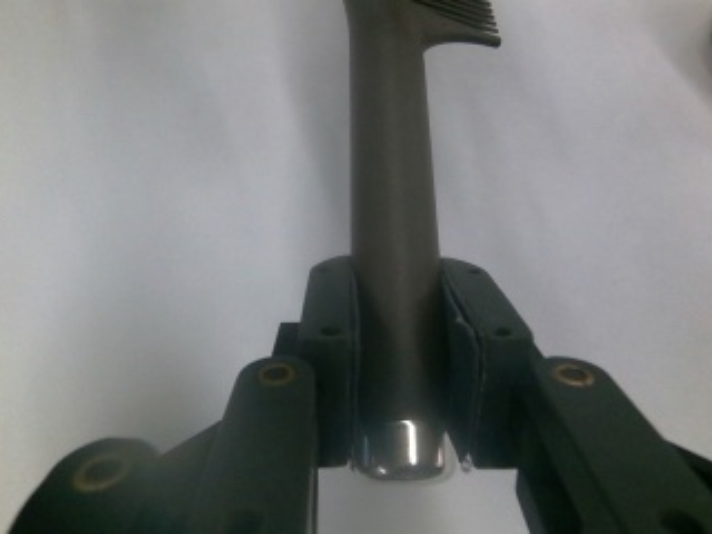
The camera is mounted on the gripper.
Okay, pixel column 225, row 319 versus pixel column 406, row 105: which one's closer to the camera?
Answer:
pixel column 406, row 105
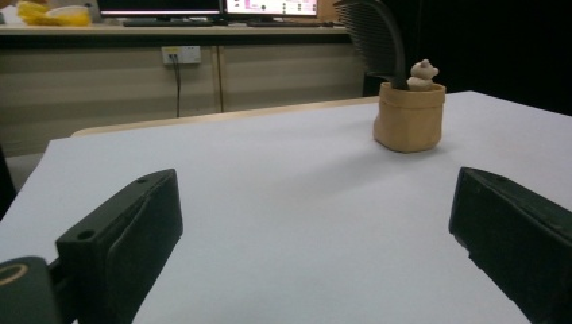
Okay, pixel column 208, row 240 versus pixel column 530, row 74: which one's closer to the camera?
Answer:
pixel column 208, row 240
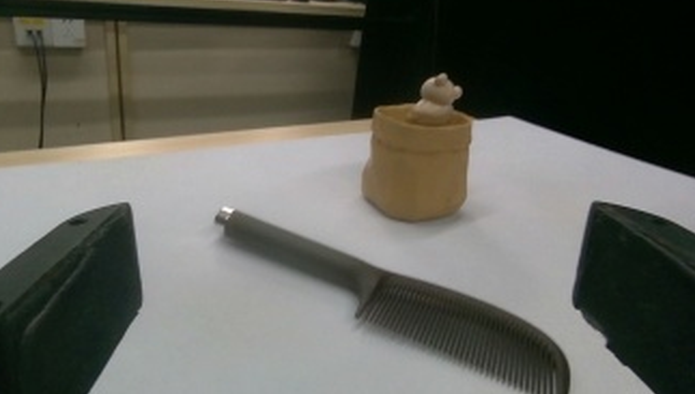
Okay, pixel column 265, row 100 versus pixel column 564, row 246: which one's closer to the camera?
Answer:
pixel column 564, row 246
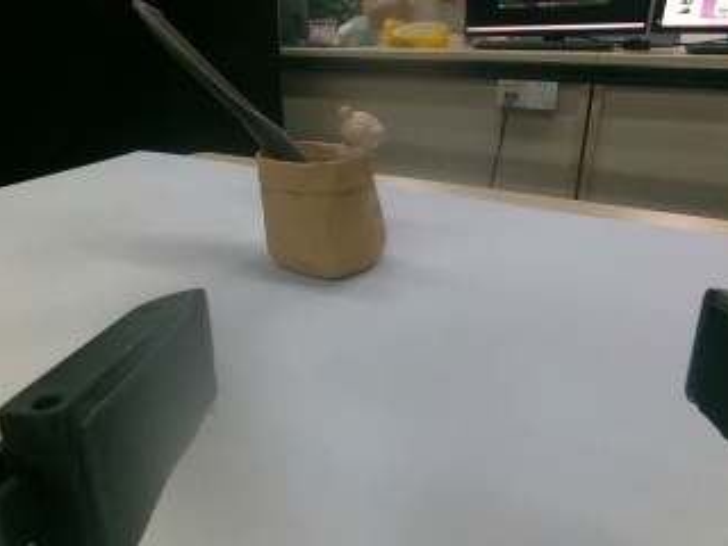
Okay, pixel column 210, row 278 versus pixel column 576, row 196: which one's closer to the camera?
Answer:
pixel column 210, row 278
